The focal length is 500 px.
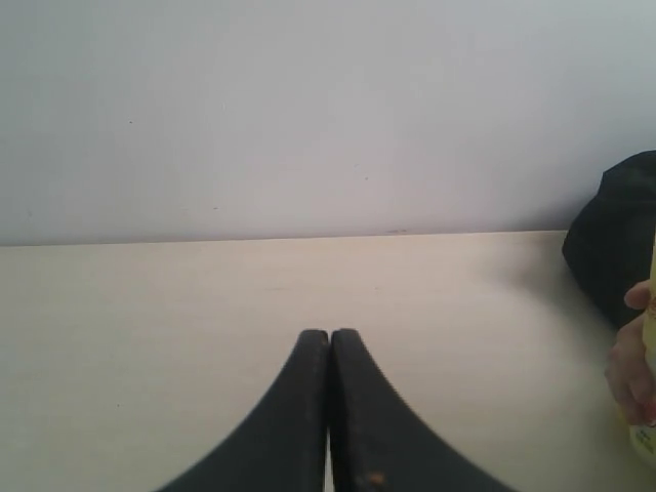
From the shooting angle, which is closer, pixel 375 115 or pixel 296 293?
pixel 296 293

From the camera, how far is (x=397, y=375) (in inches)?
17.45

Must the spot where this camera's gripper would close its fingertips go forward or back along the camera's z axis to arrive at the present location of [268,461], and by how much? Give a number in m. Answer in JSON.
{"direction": "back", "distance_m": 0.053}

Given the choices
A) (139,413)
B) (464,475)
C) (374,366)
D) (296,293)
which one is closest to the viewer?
(464,475)

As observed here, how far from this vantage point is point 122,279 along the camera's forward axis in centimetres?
60.0

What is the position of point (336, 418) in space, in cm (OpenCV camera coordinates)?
(0.2, 3.7, 9.7)

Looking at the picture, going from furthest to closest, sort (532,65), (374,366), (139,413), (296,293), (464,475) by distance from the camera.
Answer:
(532,65) > (296,293) > (139,413) > (374,366) > (464,475)

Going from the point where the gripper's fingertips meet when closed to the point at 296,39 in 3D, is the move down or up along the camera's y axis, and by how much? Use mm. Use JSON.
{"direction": "up", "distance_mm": 258}

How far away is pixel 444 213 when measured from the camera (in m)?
0.730

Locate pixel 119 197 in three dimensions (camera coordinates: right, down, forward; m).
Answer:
(-0.278, -0.039, 0.685)

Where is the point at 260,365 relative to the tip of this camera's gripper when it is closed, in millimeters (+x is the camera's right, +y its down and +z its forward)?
(-60, 92, 337)

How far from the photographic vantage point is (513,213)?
29.05 inches

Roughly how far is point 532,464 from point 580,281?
278 millimetres

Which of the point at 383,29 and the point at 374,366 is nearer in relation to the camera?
the point at 374,366

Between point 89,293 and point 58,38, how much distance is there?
0.979 feet

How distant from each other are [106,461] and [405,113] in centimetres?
50.4

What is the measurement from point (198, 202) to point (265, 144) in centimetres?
12.6

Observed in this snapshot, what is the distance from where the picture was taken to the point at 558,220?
748mm

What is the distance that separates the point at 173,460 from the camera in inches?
14.35

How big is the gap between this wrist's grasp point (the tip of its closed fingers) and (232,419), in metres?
0.312

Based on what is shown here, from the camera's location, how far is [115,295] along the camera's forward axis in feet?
1.859

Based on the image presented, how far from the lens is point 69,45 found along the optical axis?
0.597 metres

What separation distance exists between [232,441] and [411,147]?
635 millimetres

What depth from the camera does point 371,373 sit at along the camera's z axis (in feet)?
0.310

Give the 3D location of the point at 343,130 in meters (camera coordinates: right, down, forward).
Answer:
(0.024, -0.125, 0.663)

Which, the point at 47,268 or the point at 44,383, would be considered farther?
the point at 47,268

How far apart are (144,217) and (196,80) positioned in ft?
0.675
